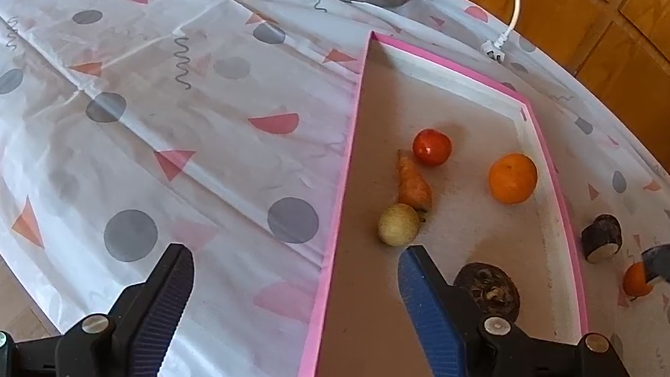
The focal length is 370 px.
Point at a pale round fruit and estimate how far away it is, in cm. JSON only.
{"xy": [399, 224], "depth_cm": 20.0}
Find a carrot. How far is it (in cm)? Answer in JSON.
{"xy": [413, 186], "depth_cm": 22.6}
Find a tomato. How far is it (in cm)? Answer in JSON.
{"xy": [432, 147], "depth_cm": 25.2}
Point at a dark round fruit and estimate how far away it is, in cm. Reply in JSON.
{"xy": [488, 286], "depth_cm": 17.9}
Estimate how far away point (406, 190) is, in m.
0.227
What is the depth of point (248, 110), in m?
0.265
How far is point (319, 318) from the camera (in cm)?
15.2
